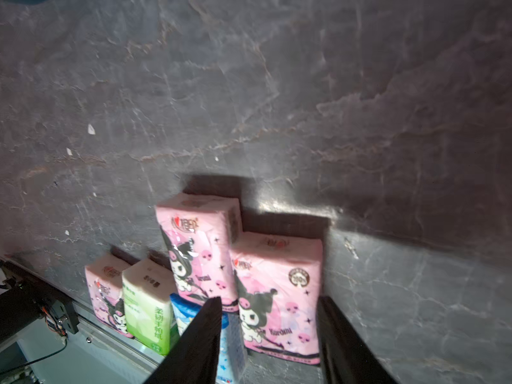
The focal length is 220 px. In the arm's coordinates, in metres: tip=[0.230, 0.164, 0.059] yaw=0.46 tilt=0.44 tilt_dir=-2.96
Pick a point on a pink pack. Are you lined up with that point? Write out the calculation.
Pink pack: pixel (278, 285)
Where the gripper would land: (286, 273)
Gap right in the image ≈ -0.004 m
Gap up in the image ≈ -0.008 m
Image right, in the arm's axes = (cos(yaw), sin(yaw)) = (cos(0.46), sin(0.46)) = (0.896, 0.444)
Image up, in the arm's axes = (-sin(yaw), cos(yaw)) = (-0.444, 0.896)
Move = gap right × image right + gap up × image up = -0.004 × (0.896, 0.444) + (-0.008) × (-0.444, 0.896) = (0.000, -0.009) m
Target = tip + move = (0.230, 0.164) + (0.000, -0.009) = (0.230, 0.155) m
Length of the move = √(0.000² + (-0.009)²) = 0.009 m
Lined up (within 0.02 m)? 0.009 < 0.02, so yes
